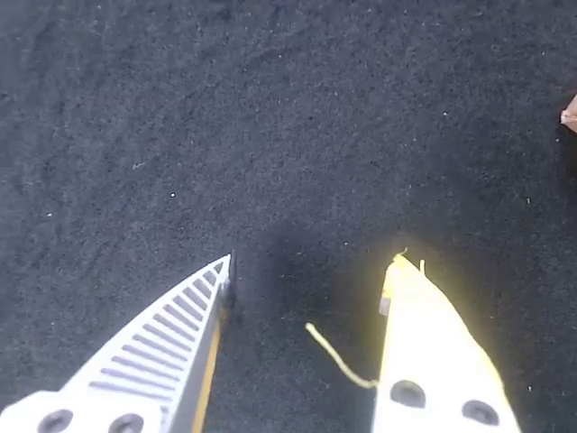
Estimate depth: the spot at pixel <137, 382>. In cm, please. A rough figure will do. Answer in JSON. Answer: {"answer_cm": 8}
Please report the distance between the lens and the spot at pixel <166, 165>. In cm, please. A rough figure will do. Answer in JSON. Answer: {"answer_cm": 15}
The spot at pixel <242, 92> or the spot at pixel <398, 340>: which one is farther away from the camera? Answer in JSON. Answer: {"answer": "spot at pixel <242, 92>"}
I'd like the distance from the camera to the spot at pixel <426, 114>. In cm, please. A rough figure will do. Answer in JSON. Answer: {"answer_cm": 15}
